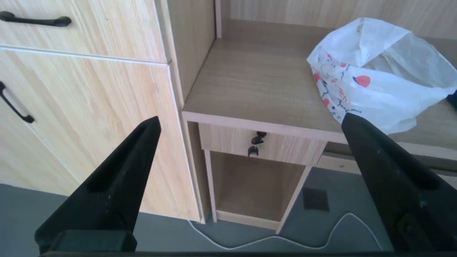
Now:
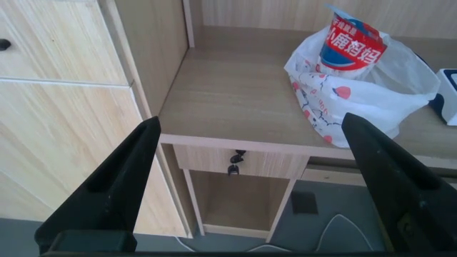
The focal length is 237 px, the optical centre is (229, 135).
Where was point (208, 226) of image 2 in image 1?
[221, 213]
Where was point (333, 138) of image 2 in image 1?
hidden
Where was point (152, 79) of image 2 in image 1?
[185, 61]
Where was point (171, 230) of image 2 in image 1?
[186, 212]
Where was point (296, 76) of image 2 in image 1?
[318, 66]
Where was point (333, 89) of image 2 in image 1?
[354, 78]
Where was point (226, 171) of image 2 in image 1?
[245, 153]
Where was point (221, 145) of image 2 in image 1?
[244, 126]
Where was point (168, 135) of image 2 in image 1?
[196, 114]
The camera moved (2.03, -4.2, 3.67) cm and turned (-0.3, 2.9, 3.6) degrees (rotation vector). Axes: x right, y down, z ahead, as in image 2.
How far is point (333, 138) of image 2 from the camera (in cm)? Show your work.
Match in image 1: hidden, so can't triangulate
Estimated depth ≈ 42.9 cm
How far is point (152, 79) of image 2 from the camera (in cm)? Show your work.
Match in image 1: (185, 61)
Lens distortion: small
Without the rotation = (185, 61) rotated by (0.3, -2.9, -3.6) degrees = (168, 62)
Parallax in y = 62 − 79 = -17 px
Pixels from centre = 62 − 135 = -73 px
Depth = (focal length × move down − pixels from centre × move ahead) / parallax = (237 × (-4.2) − (-73) × 3.67) / (-17) = (-995.4 − (-267.91)) / (-17) = -727.49 / (-17) = 42.8 cm
